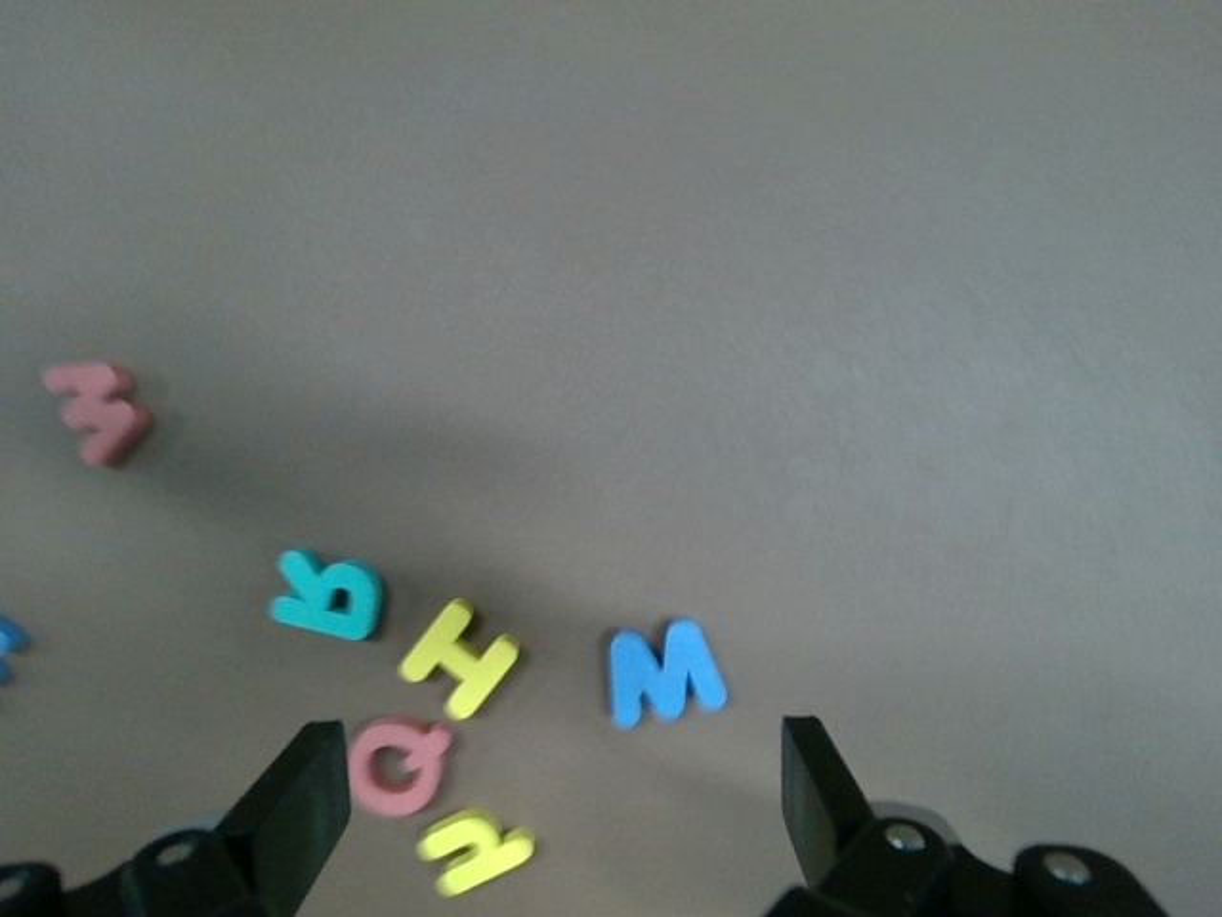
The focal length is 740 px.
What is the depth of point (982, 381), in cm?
25.0
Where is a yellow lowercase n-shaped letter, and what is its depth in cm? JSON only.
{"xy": [474, 853], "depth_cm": 25.9}
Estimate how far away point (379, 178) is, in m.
0.26
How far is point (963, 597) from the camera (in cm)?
25.4
